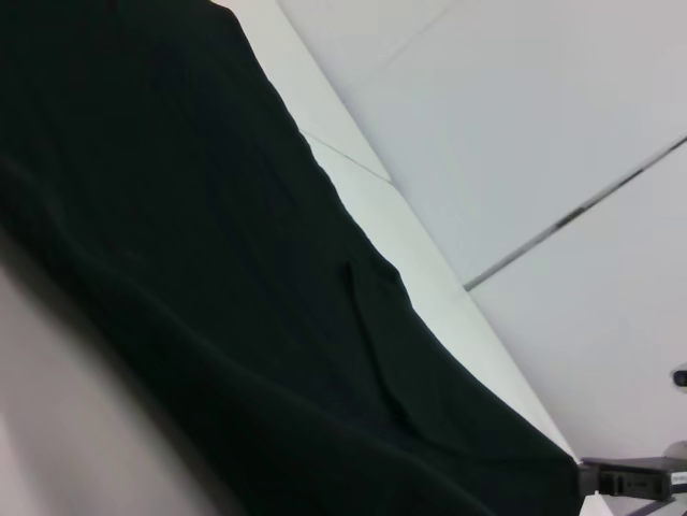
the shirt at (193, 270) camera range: 375 mm
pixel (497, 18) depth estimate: 990 mm
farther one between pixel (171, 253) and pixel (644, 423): pixel (644, 423)
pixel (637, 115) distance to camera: 887 mm
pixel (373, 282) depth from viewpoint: 576 mm
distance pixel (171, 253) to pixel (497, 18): 793 mm
